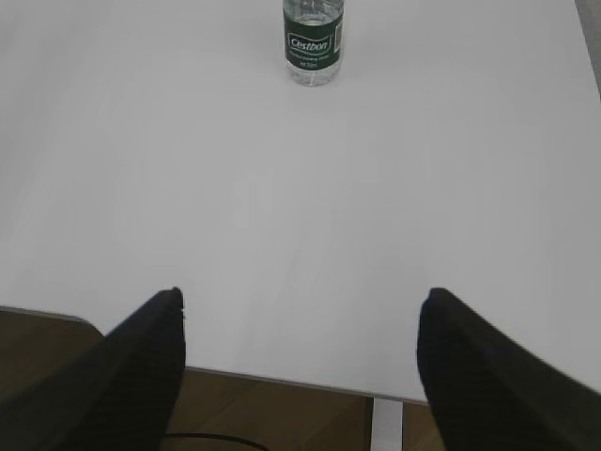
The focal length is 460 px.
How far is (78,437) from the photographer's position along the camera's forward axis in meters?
0.066

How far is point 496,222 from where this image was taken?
0.397 meters

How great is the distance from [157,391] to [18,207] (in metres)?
0.388

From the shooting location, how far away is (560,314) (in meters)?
0.355

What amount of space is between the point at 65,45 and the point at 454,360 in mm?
561

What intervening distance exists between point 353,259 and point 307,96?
189 mm

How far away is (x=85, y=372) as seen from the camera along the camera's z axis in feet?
0.262

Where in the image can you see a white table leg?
[385, 426]

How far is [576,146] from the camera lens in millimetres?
437

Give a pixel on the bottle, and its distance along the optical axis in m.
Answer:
(312, 42), 0.435 m

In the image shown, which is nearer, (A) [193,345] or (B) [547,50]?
(A) [193,345]

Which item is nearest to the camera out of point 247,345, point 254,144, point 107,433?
point 107,433

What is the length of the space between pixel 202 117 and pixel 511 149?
0.987ft

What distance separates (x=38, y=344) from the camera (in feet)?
3.540

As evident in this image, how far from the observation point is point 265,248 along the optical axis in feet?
1.276

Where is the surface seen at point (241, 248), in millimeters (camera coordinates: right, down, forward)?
(-51, 34, 389)

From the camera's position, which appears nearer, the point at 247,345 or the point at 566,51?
the point at 247,345

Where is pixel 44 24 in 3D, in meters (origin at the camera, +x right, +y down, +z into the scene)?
(-0.300, -0.213, 0.540)

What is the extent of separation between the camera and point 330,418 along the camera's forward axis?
104.1cm
